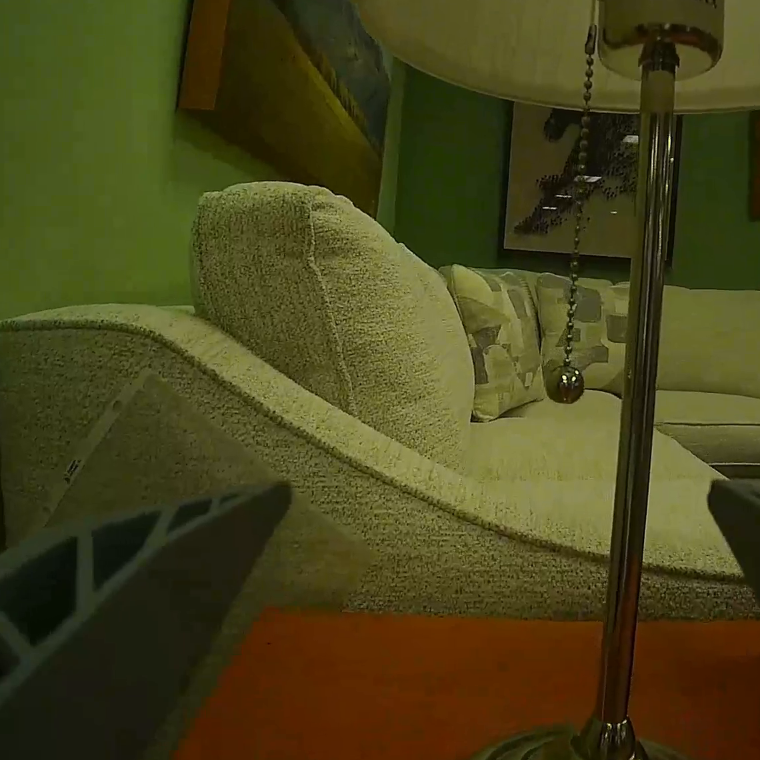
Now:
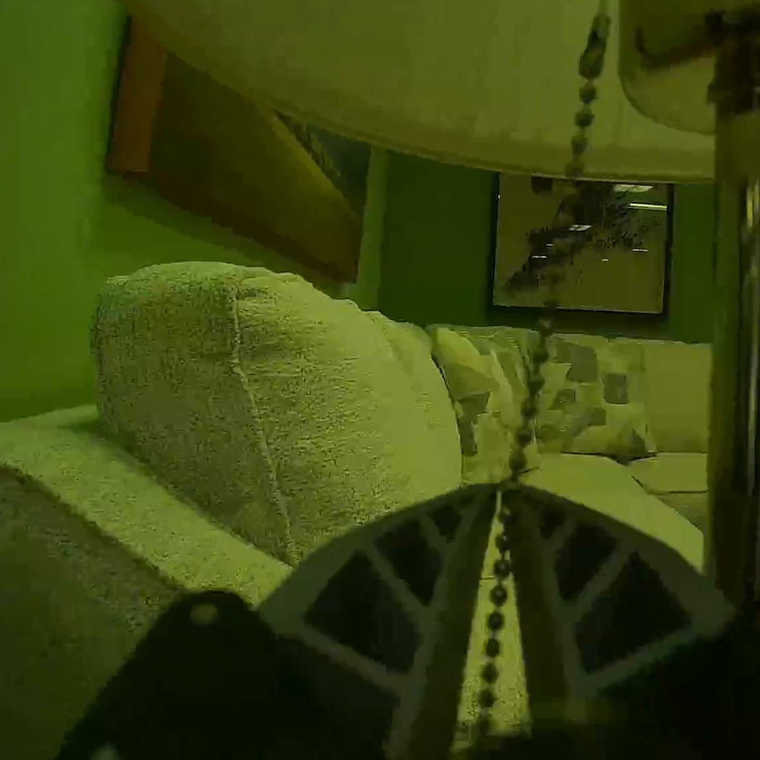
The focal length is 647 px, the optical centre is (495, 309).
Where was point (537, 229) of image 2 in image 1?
[548, 177]
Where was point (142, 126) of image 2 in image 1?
[208, 70]
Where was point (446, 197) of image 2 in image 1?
[460, 144]
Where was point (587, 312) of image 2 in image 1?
[592, 257]
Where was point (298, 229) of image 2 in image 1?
[328, 168]
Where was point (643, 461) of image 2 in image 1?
hidden
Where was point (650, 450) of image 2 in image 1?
hidden
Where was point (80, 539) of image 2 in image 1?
[202, 383]
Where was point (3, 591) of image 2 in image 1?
[138, 423]
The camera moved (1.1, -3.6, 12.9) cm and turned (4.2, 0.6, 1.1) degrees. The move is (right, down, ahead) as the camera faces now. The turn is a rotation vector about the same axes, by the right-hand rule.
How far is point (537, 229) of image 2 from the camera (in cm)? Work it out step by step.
Same point in image 1: (548, 177)
Lens distortion: small
Without the rotation = (548, 177) rotated by (-4.2, -0.6, -1.1) degrees = (539, 225)
Disparity in y = 225 − 229 = -4 px, too small to triangulate
Depth ≈ 272.6 cm
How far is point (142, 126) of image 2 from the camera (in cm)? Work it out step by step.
Same point in image 1: (208, 70)
Lens distortion: too large to triangulate
Depth ≈ 69.3 cm
